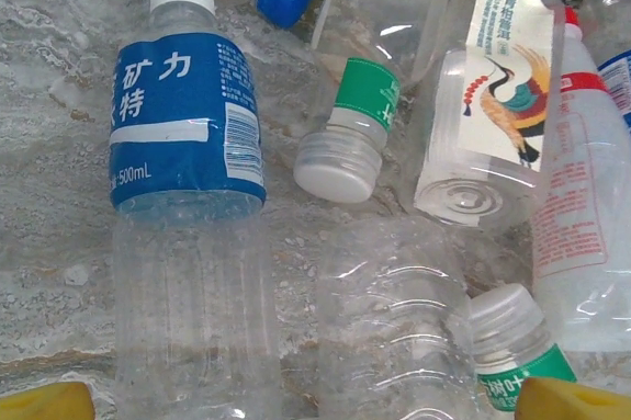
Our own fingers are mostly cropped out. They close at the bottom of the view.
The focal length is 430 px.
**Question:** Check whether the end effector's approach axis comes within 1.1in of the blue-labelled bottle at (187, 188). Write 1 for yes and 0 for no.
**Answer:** 0

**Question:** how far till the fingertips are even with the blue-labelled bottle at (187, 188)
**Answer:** About 3.4in, forward only.

